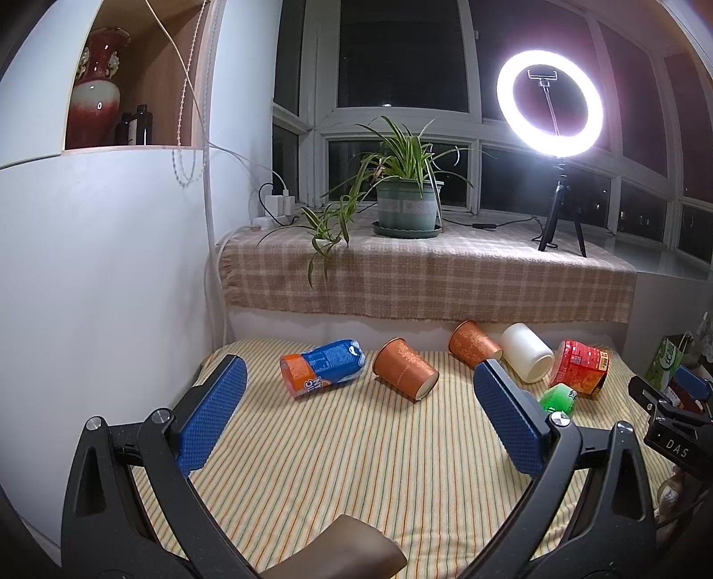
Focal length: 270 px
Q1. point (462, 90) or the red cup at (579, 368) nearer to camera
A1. Comparing how far point (462, 90) and the red cup at (579, 368) are from the camera, the nearer is the red cup at (579, 368).

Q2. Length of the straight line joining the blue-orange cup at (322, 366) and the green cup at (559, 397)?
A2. The green cup at (559, 397) lies at a distance from the blue-orange cup at (322, 366) of about 341 mm.

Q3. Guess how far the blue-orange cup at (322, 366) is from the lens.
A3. The z-distance from the camera to the blue-orange cup at (322, 366) is 380 mm.

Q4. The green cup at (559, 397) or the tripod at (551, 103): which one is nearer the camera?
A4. Of the green cup at (559, 397) and the tripod at (551, 103), the shallower in depth is the green cup.

